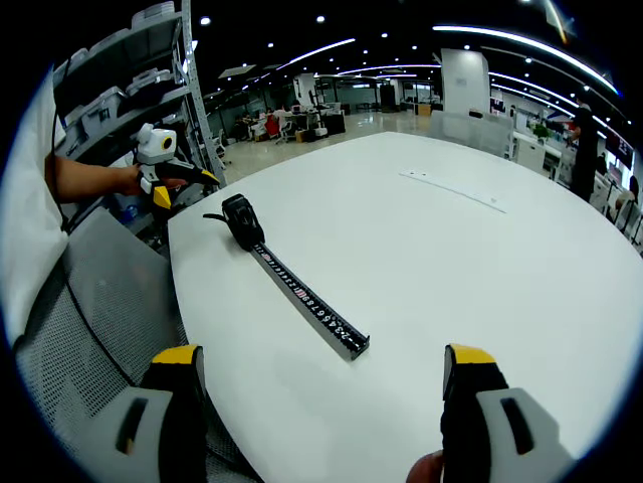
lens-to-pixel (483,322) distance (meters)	0.185
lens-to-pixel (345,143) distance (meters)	0.870
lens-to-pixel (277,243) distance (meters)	0.356
